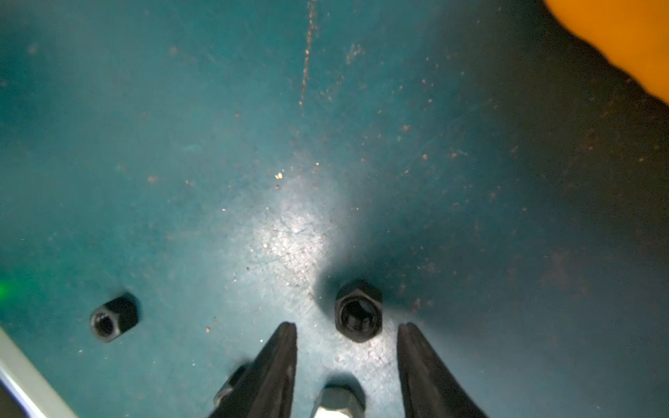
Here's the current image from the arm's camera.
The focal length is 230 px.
Ignoring sideways offset, the gripped black nut @ (115, 317) is ahead of the fingertips along the gripper's axis by 21 mm.
Laterally, the gripped black nut @ (115, 317) lies away from the gripper tips by 117 mm to the left.
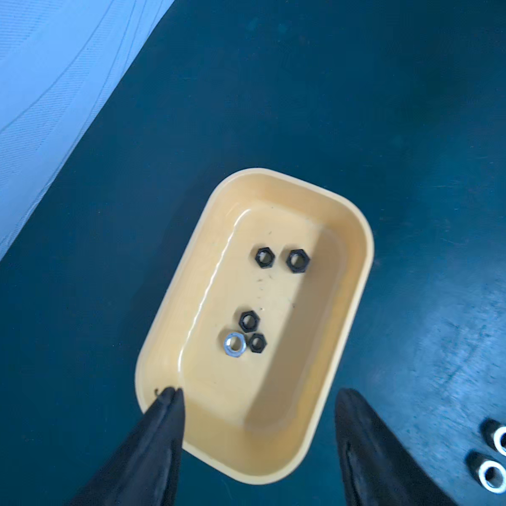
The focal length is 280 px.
Ignoring sideways offset, the small black nut @ (263, 257) is ahead of the fingertips along the gripper's axis by 223 mm.
Laterally, the small black nut @ (263, 257) lies away from the gripper tips by 3 mm to the right.
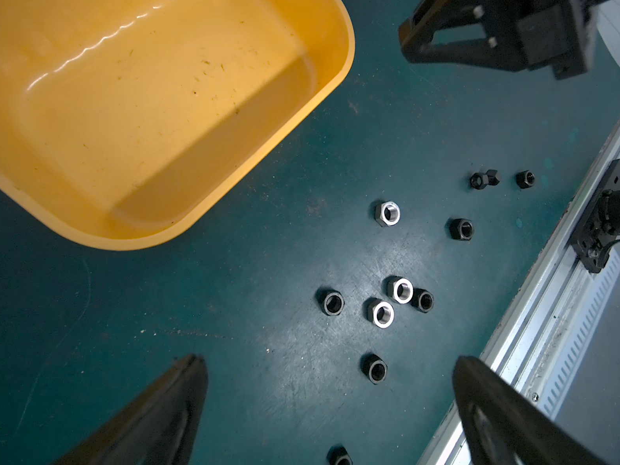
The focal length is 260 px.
Ignoring sideways offset, the black nut @ (524, 177) is ahead of the fingertips along the gripper's axis by 281 mm.
Laterally, the silver nut @ (388, 210) lies away from the gripper tips by 63 mm to the right.
